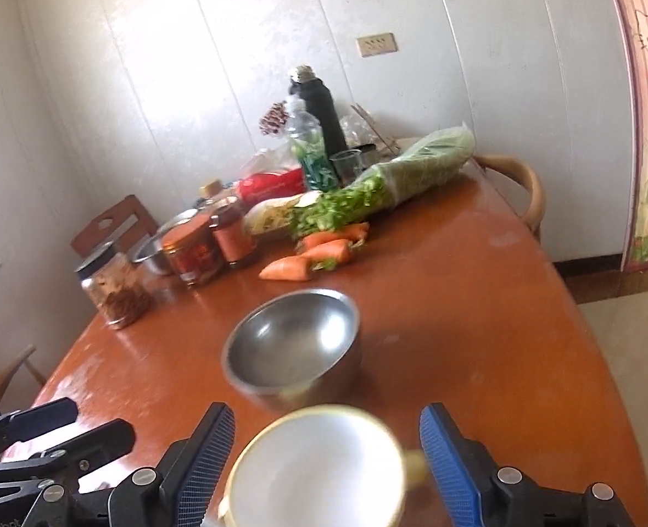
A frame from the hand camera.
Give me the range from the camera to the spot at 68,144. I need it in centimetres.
124.8
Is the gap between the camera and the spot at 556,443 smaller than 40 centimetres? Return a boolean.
true
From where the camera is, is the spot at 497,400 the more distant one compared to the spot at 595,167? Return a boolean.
false
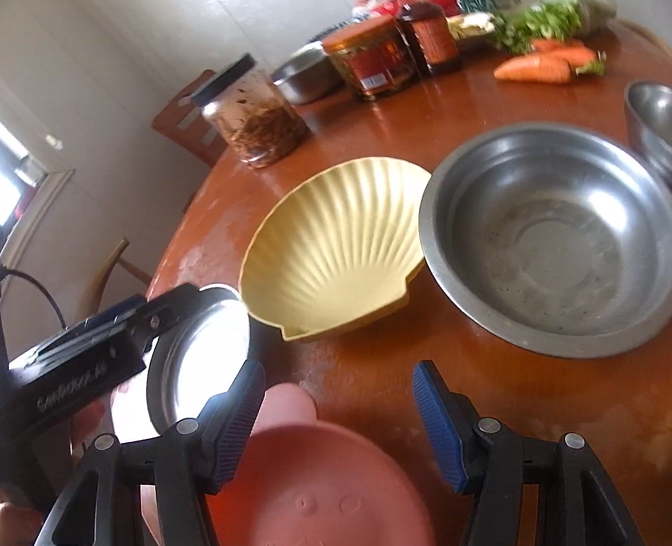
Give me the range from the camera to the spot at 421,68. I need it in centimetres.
31.9
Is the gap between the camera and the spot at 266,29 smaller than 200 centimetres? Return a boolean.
true
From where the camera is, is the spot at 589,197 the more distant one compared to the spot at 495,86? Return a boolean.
false
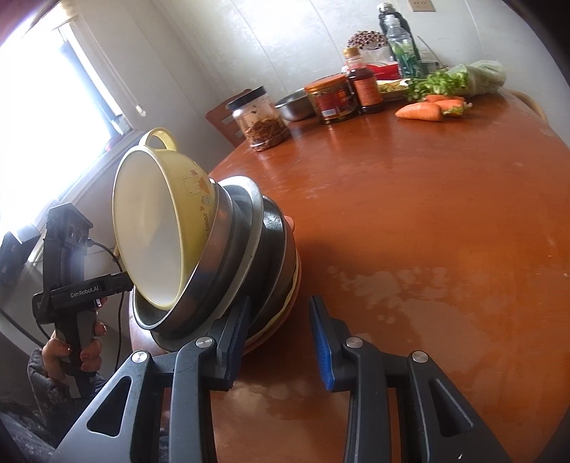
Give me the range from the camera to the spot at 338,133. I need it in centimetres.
36.8
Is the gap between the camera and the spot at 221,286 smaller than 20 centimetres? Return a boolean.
true
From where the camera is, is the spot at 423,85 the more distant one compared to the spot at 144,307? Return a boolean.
true
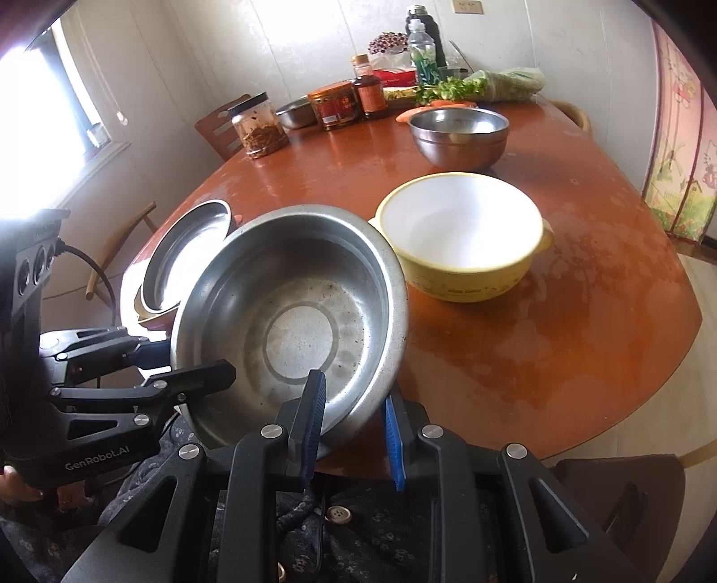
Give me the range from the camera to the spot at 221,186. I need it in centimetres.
48.8
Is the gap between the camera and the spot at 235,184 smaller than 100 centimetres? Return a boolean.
true
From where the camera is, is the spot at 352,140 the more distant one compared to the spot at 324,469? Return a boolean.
true
